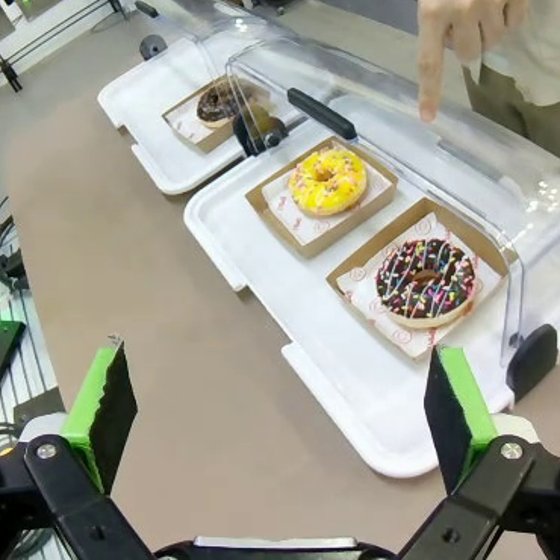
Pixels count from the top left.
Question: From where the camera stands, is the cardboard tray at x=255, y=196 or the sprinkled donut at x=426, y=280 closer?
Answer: the sprinkled donut

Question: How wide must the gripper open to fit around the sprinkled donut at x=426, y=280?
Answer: ~9.3 centimetres

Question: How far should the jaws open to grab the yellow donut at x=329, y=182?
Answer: ~8.9 centimetres

